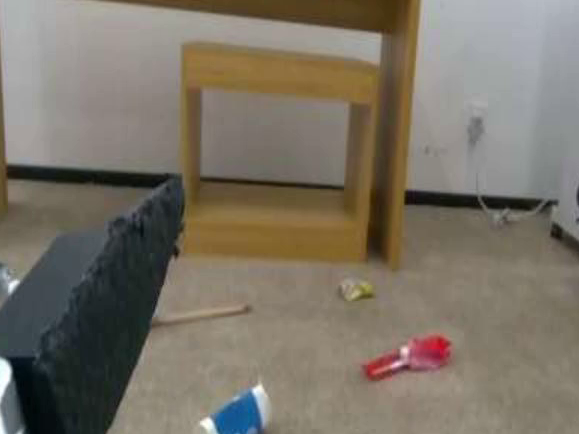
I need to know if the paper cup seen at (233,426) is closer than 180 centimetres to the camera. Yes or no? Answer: yes
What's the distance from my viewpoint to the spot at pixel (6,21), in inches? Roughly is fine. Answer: 78 inches
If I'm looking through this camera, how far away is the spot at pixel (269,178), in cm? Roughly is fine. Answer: 212 centimetres
